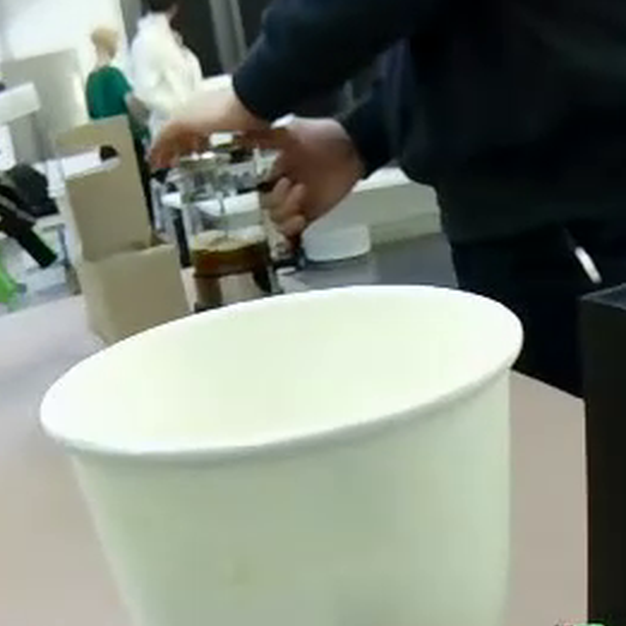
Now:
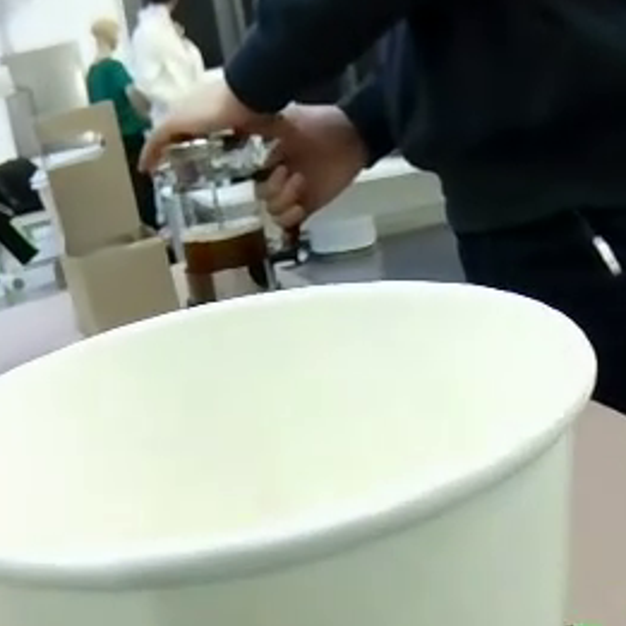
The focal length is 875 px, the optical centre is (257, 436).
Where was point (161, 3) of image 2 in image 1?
[161, 12]
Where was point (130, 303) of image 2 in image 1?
[144, 306]
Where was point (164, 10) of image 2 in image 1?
[163, 19]
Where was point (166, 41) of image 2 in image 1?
[165, 50]
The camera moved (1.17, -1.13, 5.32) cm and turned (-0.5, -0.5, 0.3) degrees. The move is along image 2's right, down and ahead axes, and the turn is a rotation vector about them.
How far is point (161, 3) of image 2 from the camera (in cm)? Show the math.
Same point in image 1: (161, 12)
Lens distortion: too large to triangulate
Depth ≈ 420.4 cm
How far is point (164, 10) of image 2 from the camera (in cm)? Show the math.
Same point in image 1: (163, 19)
Lens distortion: too large to triangulate
Depth ≈ 419.7 cm
